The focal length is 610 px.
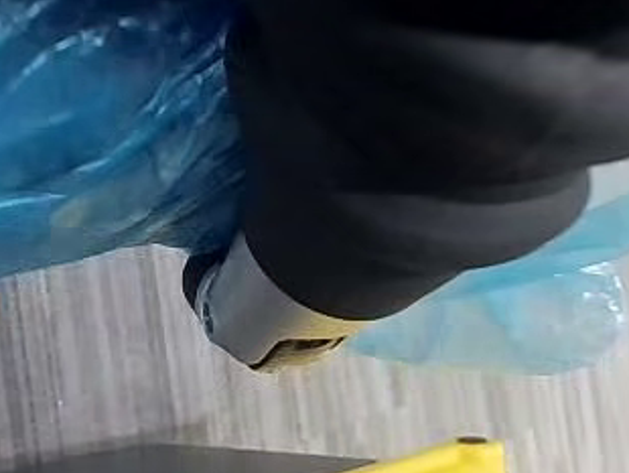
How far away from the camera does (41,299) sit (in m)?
0.638

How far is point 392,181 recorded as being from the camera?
0.070 metres

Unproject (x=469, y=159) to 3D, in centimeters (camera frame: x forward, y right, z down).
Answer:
(6.4, 1.5, -0.8)

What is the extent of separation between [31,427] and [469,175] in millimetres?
666

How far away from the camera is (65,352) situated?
65.1 centimetres

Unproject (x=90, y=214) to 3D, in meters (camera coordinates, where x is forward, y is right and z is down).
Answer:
(0.087, -0.033, -0.003)

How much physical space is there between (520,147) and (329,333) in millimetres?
53

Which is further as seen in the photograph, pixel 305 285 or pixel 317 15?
pixel 305 285

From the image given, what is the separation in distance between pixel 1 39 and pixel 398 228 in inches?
2.10

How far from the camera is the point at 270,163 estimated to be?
0.076m

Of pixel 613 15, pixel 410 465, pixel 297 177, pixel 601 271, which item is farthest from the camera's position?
pixel 410 465

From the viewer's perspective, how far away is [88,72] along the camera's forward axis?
0.258ft

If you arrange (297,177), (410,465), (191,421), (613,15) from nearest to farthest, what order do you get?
(613,15), (297,177), (410,465), (191,421)

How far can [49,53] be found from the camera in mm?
76

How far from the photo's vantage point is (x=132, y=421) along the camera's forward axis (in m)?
0.700

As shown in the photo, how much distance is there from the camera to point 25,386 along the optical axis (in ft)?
2.025

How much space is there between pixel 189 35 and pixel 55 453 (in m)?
0.663

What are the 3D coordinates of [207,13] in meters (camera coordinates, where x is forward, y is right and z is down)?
(0.081, -0.014, -0.029)

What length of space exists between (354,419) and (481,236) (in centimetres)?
92.2

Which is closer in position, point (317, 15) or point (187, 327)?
point (317, 15)

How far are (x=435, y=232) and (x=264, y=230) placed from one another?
2.4cm

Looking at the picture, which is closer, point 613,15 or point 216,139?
point 613,15

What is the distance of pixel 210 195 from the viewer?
0.310 feet
